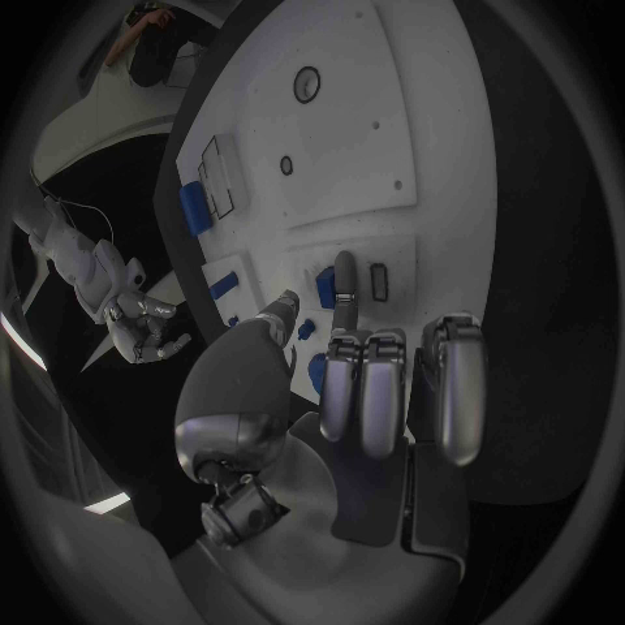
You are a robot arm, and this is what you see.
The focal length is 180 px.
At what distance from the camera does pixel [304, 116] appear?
Maybe 9.3 cm.
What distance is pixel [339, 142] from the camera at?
Its depth is about 9.2 cm.
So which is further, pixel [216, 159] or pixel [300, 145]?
That would be pixel [216, 159].
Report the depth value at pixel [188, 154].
Its depth is about 19.2 cm.
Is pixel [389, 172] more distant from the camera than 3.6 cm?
Yes.
